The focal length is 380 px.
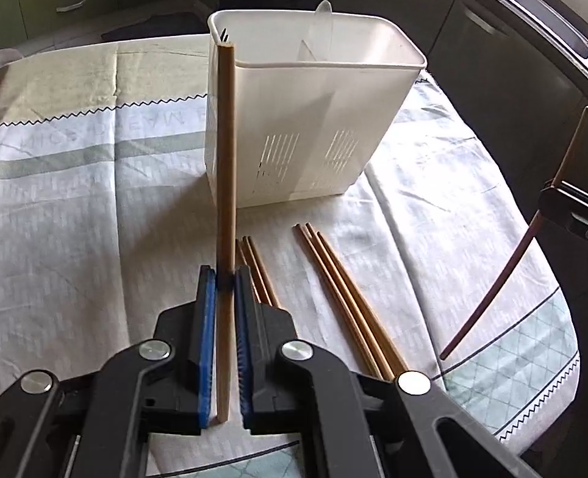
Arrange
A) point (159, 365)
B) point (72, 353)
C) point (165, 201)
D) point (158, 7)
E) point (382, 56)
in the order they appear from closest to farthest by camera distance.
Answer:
point (159, 365) < point (72, 353) < point (382, 56) < point (165, 201) < point (158, 7)

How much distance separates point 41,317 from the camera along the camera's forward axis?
23.3 cm

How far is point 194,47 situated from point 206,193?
23.0cm

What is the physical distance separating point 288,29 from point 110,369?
239mm

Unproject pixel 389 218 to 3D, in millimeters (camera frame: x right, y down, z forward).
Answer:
(93, -18, 358)

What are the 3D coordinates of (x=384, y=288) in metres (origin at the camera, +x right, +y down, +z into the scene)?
(0.080, 0.044, 0.322)

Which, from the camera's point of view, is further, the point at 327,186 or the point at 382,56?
the point at 327,186

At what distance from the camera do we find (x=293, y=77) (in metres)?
0.199

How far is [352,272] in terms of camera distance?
32.2 centimetres

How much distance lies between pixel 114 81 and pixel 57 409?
1.312 feet

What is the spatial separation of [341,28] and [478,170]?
0.924 ft

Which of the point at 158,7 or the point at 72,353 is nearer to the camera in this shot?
the point at 72,353

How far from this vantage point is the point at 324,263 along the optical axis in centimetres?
31.6

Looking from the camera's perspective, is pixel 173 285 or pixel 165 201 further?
pixel 165 201

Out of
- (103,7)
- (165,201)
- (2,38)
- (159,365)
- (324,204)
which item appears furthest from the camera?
(103,7)

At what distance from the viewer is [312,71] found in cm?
19.9

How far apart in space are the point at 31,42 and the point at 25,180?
155.4 cm

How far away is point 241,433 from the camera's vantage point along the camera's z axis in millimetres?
239

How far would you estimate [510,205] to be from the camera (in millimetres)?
416

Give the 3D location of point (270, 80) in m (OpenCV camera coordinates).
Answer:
(-0.011, -0.088, 0.197)

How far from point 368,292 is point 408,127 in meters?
0.227

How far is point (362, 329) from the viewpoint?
295mm

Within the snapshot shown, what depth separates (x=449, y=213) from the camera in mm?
382
